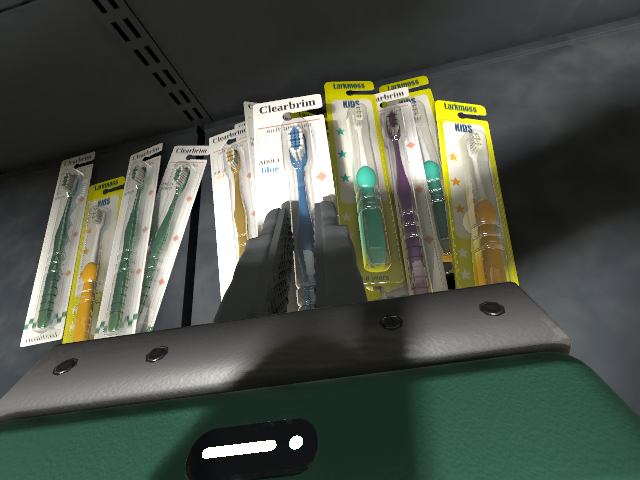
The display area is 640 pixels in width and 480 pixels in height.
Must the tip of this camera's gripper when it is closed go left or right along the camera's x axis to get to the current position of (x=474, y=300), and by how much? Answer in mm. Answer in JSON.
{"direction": "right", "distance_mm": 42}

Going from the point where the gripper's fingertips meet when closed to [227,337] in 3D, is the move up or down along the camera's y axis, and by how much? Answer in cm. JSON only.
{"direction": "down", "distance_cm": 3.0}

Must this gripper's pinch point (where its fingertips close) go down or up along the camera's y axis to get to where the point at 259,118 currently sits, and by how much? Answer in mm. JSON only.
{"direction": "up", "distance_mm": 78}

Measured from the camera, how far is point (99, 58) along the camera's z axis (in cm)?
30.8

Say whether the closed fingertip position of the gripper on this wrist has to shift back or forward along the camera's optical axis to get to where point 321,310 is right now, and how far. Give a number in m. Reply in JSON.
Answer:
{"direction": "back", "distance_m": 0.110}

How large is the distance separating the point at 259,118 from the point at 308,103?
3.7 cm

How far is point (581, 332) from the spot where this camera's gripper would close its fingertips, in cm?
20.8

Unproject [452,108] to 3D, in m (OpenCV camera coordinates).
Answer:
(0.125, -0.124, 0.308)

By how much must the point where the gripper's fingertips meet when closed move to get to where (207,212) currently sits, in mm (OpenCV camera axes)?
(-108, -20, 156)

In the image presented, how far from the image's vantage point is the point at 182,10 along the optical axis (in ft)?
0.906

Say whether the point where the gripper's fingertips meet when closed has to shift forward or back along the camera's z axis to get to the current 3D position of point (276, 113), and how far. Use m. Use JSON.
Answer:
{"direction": "forward", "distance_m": 0.048}

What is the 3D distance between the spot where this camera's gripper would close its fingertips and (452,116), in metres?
0.208

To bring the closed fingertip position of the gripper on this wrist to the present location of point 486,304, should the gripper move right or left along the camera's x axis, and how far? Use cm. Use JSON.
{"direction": "right", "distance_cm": 4.4}

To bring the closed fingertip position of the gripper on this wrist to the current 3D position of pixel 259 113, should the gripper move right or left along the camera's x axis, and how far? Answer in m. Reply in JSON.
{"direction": "left", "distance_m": 0.034}

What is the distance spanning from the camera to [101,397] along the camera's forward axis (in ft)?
0.203

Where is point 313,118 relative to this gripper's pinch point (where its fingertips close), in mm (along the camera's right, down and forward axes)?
(5, -76, 43)

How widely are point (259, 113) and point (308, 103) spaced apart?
0.036 meters

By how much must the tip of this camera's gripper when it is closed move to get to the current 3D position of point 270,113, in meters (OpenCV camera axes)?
(-0.026, -0.082, 0.049)

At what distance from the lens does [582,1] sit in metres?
0.297
